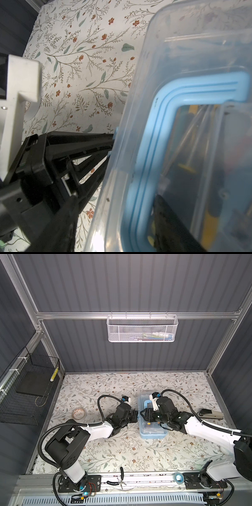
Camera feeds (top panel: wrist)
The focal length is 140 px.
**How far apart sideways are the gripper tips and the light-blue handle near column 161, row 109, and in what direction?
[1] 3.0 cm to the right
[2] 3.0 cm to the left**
1

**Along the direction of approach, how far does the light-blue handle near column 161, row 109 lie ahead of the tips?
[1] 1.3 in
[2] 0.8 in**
2

